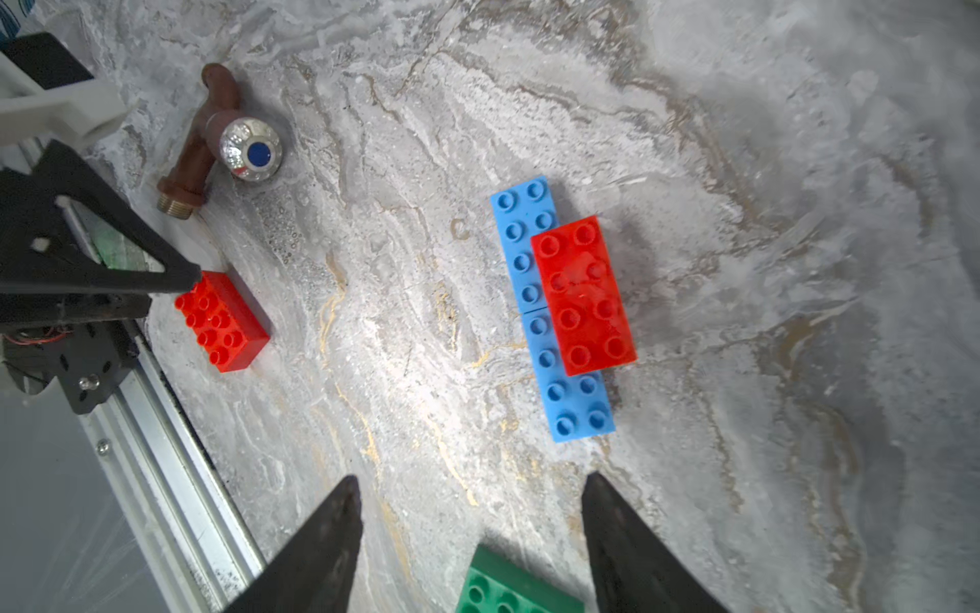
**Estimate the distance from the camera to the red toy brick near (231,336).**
0.228 metres

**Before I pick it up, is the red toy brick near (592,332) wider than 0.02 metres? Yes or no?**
yes

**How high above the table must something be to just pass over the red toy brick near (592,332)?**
0.042 metres

